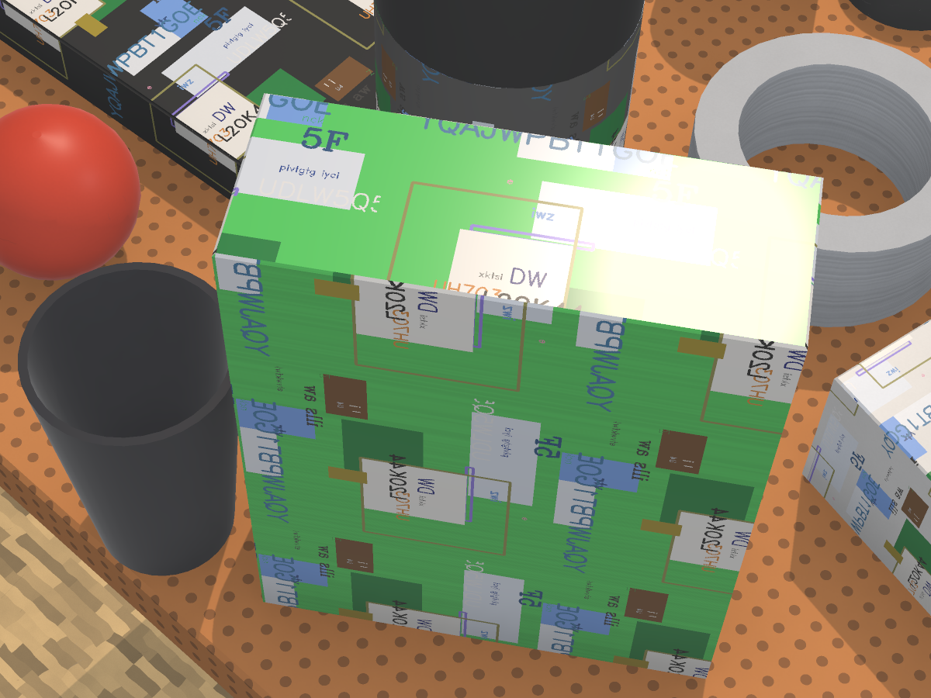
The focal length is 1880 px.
**The cup at <137, 383> is how far from the camera? Tell me briefly.**
Around 647 mm.

**The box at <509, 375> is how far from the camera? Tell me briefly.**
Roughly 510 mm from the viewpoint.

**The cup at <137, 383> to the box at <509, 375>, how far? Tell me briefly.**
186 mm or so.

**Distance of the ball at <63, 191> relative to pixel <109, 97>? Tell me briefly.**
Roughly 97 mm in a straight line.

